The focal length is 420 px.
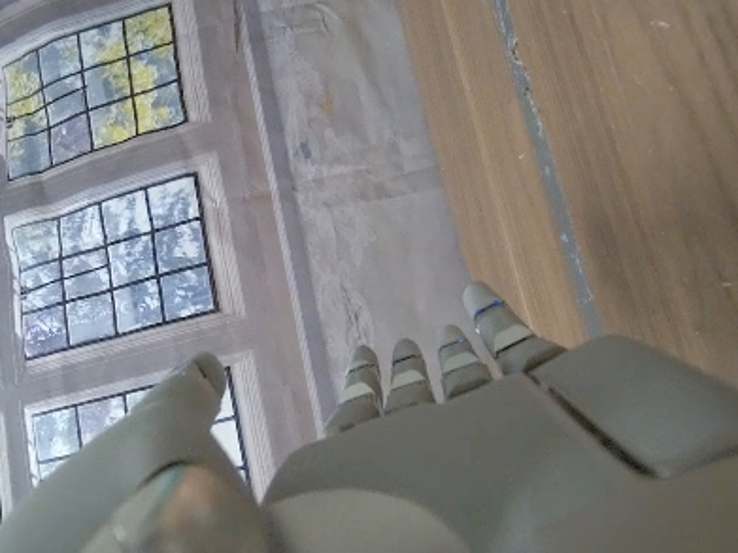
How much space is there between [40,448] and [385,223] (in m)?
0.507

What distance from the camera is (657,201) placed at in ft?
0.575

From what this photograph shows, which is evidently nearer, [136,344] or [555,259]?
[555,259]

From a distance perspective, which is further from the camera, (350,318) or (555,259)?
(350,318)

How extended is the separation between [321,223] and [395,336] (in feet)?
0.511

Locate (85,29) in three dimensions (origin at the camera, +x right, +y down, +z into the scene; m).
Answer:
(-0.393, -0.313, 0.572)

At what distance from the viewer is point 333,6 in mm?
566

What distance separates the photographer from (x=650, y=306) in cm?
19.4

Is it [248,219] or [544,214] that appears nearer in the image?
[544,214]

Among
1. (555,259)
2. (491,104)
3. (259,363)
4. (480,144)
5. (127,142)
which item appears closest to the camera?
(555,259)

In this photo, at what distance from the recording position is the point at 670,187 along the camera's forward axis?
0.550 feet

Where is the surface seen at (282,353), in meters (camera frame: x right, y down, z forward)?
(-0.106, 0.086, 0.492)

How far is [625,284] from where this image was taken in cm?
20.7

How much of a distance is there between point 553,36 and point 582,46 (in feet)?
0.079

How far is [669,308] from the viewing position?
0.596 ft

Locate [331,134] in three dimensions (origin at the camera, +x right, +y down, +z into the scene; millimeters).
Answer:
(-50, -163, 537)

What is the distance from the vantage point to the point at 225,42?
55.5 cm

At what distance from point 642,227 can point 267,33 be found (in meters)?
0.523

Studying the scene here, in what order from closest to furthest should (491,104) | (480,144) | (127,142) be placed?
(491,104) → (480,144) → (127,142)

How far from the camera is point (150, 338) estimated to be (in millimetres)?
497

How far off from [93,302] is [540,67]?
0.539 m

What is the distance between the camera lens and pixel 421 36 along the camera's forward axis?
47.7 cm

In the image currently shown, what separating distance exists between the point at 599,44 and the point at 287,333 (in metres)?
0.393
